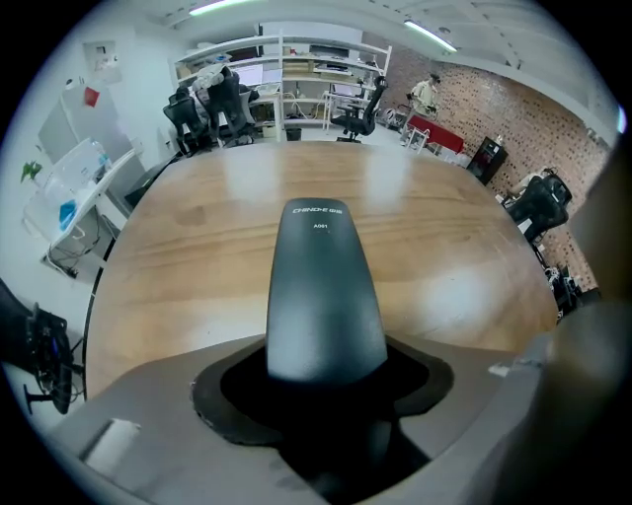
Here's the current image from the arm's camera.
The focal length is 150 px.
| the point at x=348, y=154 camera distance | 252mm |
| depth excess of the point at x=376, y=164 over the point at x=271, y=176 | 50mm |
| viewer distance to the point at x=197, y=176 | 193mm |
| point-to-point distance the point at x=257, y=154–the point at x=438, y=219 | 318mm |
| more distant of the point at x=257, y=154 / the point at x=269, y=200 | the point at x=257, y=154 |
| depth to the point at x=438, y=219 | 173mm |
